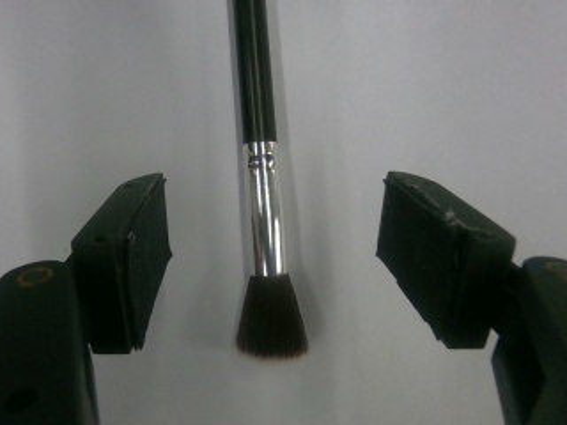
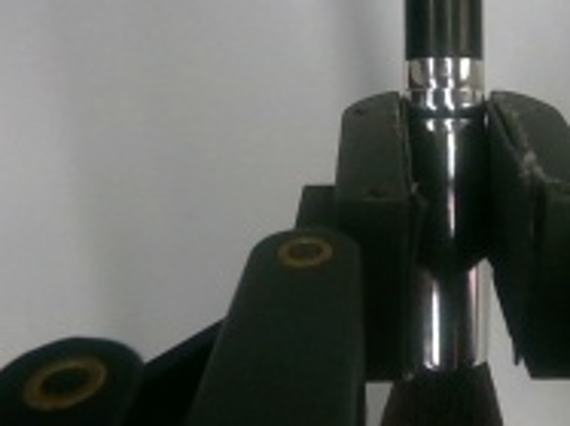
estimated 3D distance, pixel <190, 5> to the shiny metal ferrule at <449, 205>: 0.120 meters
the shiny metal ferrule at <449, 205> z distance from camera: 0.089 meters
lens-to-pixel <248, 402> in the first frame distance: 0.142 meters
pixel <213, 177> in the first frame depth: 0.141 meters
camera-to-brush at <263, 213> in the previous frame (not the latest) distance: 0.139 meters
